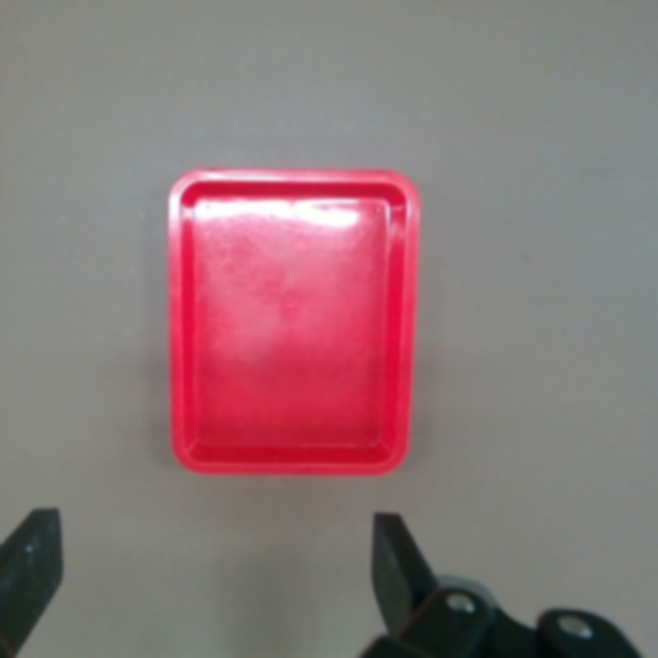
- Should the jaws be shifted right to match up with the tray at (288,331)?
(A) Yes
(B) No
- A
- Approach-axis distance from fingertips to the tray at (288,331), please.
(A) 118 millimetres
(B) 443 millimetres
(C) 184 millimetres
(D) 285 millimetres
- B
